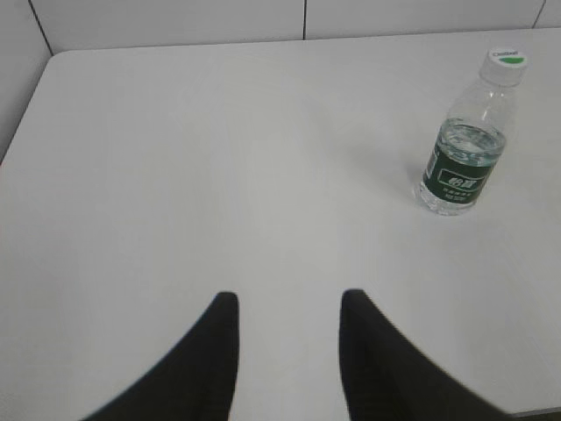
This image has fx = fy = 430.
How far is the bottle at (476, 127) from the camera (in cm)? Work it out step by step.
True size: about 16.7 cm
Edges: (435, 211), (516, 50)
Size in pixels = sqrt((516 - 435)^2 + (211 - 50)^2) = 180 px
Distance from the camera = focal length * true size / size in pixels = 430 * 16.7 / 180 = 39.9 cm
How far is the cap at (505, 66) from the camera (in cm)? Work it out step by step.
True size: about 3.2 cm
Edges: (485, 59), (522, 73)
Size in pixels = sqrt((522 - 485)^2 + (73 - 59)^2) = 40 px
Distance from the camera = focal length * true size / size in pixels = 430 * 3.2 / 40 = 34.4 cm
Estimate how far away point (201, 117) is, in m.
0.564
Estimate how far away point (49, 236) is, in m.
0.435
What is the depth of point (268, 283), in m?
0.399
